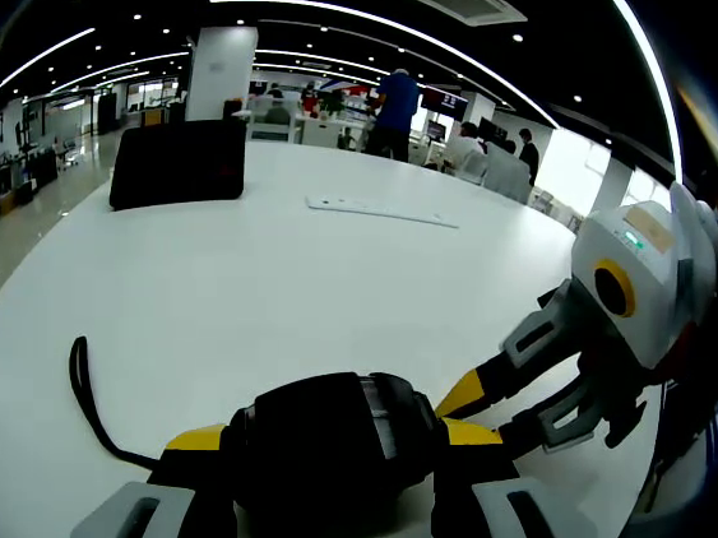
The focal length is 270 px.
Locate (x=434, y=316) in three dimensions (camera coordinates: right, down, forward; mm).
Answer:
(74, 46, 259)

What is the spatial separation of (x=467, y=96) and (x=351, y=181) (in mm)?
6574

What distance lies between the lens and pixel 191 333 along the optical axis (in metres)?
0.172

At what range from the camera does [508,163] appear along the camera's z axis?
1.464 meters

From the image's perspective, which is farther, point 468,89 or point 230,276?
point 468,89

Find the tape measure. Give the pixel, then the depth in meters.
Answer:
[328, 469], 0.061 meters

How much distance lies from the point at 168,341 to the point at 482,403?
0.720 ft

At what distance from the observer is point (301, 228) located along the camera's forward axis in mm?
345

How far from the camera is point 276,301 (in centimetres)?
22.4

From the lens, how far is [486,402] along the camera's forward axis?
0.459 ft

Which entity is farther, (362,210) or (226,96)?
(226,96)

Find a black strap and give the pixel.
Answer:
(83, 398)

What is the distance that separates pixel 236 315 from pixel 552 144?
648.2cm

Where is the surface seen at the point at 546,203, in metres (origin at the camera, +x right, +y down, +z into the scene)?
(3.512, -1.327, 4.146)

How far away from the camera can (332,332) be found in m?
0.211

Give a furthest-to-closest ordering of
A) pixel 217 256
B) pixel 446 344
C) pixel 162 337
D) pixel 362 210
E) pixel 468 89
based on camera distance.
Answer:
pixel 468 89
pixel 362 210
pixel 217 256
pixel 446 344
pixel 162 337

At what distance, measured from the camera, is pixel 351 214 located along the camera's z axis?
422 mm

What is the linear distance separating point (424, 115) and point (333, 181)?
541.9 centimetres

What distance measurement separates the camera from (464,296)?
305mm
